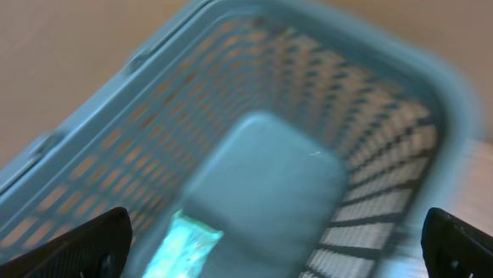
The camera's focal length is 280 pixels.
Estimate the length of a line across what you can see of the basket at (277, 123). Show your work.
Physical size: about 35.8 cm
Edges: (60, 127), (477, 129)
Apparent size = sqrt((477 - 60)^2 + (129 - 127)^2) = 417 px
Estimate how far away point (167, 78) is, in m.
0.29
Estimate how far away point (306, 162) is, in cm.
47.5
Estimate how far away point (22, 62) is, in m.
0.31
